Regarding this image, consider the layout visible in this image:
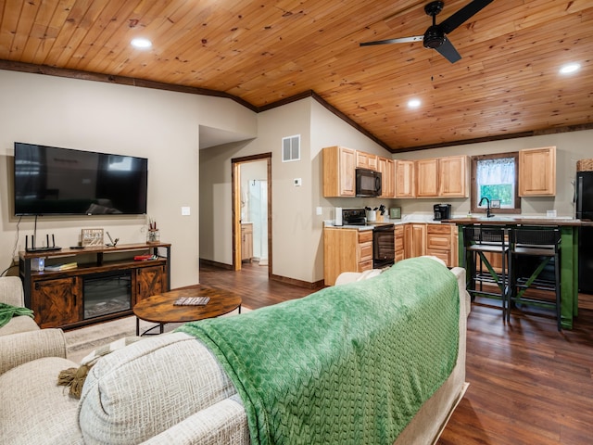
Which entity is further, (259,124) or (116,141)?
(259,124)

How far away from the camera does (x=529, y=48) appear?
3.57 metres

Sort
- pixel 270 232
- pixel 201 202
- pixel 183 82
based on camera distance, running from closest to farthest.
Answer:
pixel 183 82
pixel 270 232
pixel 201 202

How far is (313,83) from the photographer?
4609 millimetres

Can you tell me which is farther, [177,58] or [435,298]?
[177,58]

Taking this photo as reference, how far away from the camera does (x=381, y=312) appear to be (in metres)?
1.13

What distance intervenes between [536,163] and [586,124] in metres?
0.88

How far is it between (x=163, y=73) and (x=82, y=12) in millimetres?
1440

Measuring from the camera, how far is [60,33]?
9.59ft

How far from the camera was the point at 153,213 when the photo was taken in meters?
4.38

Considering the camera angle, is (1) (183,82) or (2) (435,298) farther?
(1) (183,82)

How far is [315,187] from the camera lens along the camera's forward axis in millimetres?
5020

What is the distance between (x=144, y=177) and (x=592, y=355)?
493 cm

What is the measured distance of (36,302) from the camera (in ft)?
9.98

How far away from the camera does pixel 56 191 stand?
3.48m

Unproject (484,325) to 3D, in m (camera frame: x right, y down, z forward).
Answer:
(1.92, 1.06, 3.31)

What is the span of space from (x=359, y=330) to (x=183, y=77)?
4320 mm

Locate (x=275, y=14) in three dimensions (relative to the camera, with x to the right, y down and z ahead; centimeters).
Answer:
(-19, -191, 297)

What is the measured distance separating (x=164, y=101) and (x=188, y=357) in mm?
4521

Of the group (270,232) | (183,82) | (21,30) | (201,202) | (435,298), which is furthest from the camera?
(201,202)

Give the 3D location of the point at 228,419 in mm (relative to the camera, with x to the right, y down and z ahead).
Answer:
(-131, 377, 620)

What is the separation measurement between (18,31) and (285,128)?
3.29 meters

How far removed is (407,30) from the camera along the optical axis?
338 centimetres
